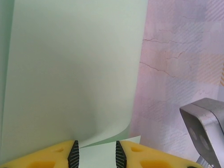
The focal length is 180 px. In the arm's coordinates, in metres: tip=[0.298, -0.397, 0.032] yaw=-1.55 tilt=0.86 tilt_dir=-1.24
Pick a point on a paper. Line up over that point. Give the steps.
Paper: at (75, 64)
Where the gripper would land: (81, 141)
Gap right in the picture ≈ -0.004 m
Gap up in the picture ≈ 0.045 m
Picture right, in the arm's axes = (cos(yaw), sin(yaw)) = (cos(-1.55), sin(-1.55)) = (0.021, -1.000)
Picture up, in the arm's axes = (-sin(yaw), cos(yaw)) = (1.000, 0.021)
Move = gap right × picture right + gap up × picture up = -0.004 × (0.021, -1.000) + 0.045 × (1.000, 0.021) = (0.045, 0.005) m
Target = tip + move = (0.298, -0.397) + (0.045, 0.005) = (0.343, -0.392) m
Length of the move = √(0.045² + 0.005²) = 0.045 m
Lined up before the move (within 0.02 m)? 0.045 ≥ 0.02, so no
